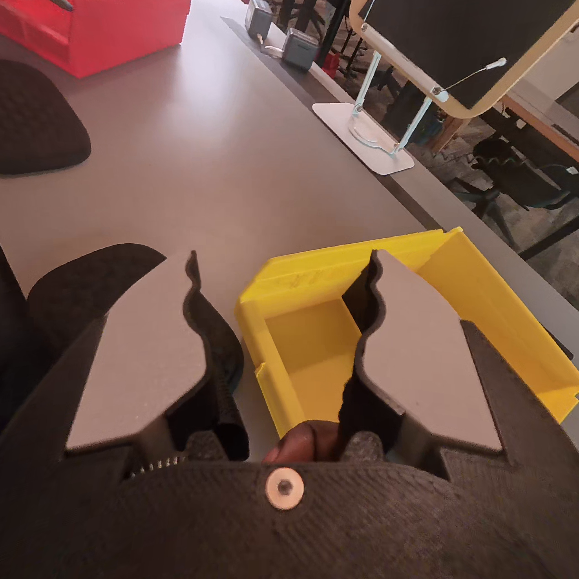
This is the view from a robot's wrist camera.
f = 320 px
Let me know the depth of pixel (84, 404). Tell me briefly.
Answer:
Maybe 67 mm.
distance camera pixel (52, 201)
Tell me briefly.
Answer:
It's about 318 mm away.
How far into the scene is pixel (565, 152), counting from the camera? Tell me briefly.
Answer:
The depth is 1321 mm.
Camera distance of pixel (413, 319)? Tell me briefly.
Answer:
Roughly 90 mm from the viewpoint.
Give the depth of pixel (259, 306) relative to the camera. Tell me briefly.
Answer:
About 308 mm.
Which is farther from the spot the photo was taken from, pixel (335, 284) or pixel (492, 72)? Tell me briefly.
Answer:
Pixel (492, 72) is the farther one.
